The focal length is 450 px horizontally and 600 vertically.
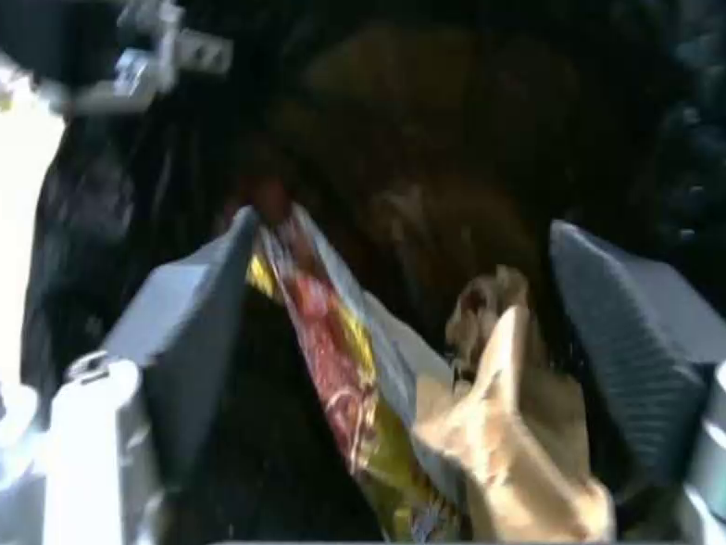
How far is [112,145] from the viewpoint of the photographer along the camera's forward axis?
0.631 feet

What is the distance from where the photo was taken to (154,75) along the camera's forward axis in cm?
17.2

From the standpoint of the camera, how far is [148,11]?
0.166 m

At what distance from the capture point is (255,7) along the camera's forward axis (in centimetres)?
20.8

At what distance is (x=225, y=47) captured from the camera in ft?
0.689

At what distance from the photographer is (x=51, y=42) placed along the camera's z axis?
0.147 metres
